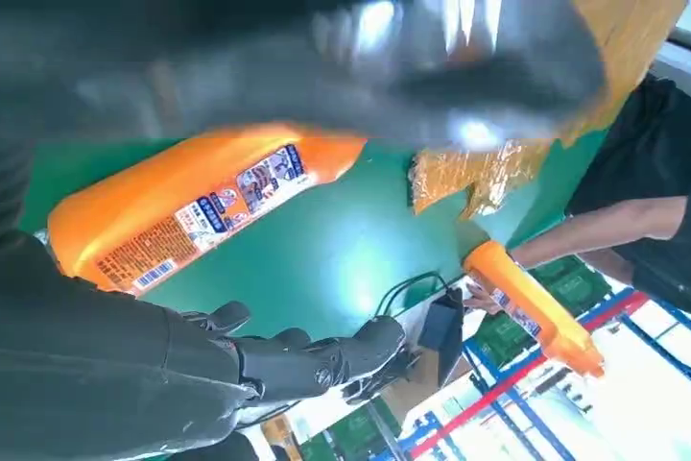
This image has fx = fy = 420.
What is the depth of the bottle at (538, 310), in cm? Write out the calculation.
Physical size ≈ 7.0 cm
Edge pixels: (523, 326), (553, 297)
Size in the image = √((553 − 523)² + (326 − 297)²) = 42 px
Depth = focal length × physical size / size in the image = 420 × 7.0 / 42 = 70.0 cm
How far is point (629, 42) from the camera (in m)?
0.530
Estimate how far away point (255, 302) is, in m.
0.533
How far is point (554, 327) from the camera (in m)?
0.658
